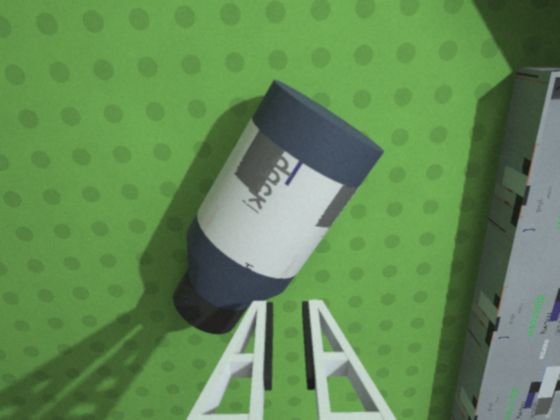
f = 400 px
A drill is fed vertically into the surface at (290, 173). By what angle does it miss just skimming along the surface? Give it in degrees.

75

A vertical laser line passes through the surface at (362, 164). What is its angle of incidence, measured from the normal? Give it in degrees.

37

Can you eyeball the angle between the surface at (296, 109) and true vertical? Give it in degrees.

53

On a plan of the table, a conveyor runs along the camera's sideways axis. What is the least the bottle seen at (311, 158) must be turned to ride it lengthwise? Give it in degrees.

59

